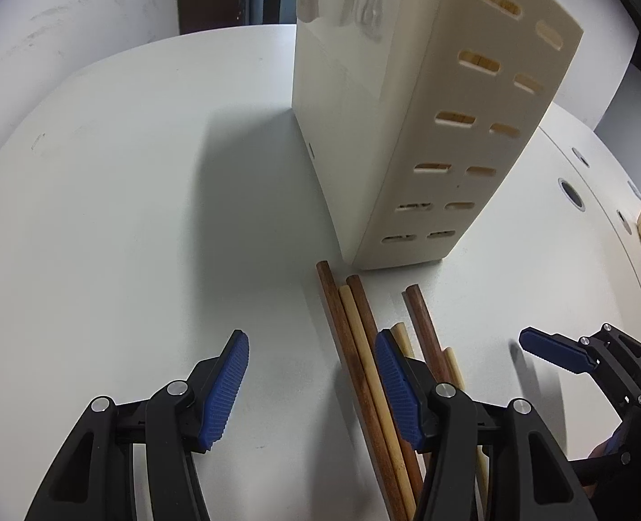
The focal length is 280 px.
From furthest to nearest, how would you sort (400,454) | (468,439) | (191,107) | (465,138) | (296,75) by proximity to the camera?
(191,107), (296,75), (400,454), (465,138), (468,439)

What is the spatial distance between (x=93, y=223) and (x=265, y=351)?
164mm

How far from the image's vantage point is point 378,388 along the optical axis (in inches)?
4.88

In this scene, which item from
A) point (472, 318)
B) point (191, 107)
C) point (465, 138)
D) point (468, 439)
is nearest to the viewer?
point (468, 439)

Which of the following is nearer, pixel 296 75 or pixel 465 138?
pixel 465 138

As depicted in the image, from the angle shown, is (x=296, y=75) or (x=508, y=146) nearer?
(x=508, y=146)

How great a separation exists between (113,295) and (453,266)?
0.725ft

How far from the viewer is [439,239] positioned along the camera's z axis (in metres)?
0.146

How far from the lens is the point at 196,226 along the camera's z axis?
0.543 ft

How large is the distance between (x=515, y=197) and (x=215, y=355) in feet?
1.005

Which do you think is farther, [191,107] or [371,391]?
[191,107]

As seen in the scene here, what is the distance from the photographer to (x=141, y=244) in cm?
15.3

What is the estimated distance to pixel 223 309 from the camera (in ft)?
0.457

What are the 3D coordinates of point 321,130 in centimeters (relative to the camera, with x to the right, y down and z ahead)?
(0.1, -8.2, 16.2)

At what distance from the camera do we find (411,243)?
0.143 meters

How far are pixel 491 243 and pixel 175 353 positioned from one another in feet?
0.763

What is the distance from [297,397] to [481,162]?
134mm

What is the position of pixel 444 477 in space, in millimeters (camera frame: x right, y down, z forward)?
(28, 48, 43)

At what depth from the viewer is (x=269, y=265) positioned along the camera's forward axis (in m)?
0.157

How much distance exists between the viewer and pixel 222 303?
14.1 centimetres

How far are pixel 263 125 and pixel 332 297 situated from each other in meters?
0.179

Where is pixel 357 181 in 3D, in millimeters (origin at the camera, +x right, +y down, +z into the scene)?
(17, -35, 120)

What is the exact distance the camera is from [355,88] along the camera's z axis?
0.099m
